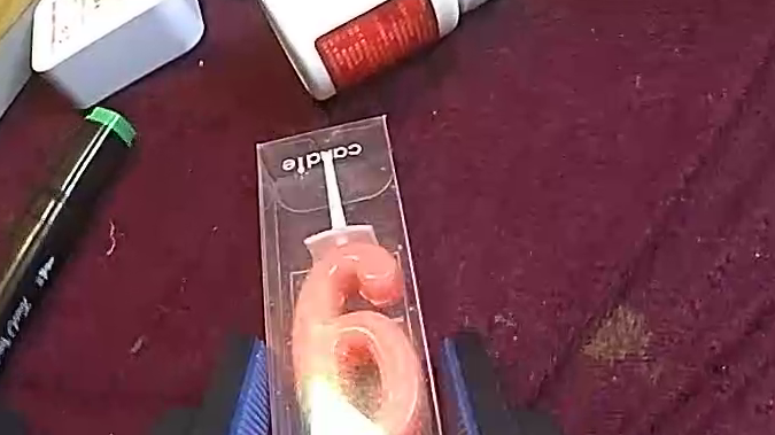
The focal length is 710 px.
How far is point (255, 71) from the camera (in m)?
0.19
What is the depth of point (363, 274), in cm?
13.0
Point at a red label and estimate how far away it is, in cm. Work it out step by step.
Pixel: (400, 26)
Endpoints: (326, 66), (433, 10)
Apparent span = sqrt((433 - 326)^2 + (66 - 10)^2) = 121 px
Physical span: about 2.7 cm
Depth = focal length * physical span / apparent span = 710 * 2.7 / 121 = 15.8 cm
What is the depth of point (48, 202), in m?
0.18
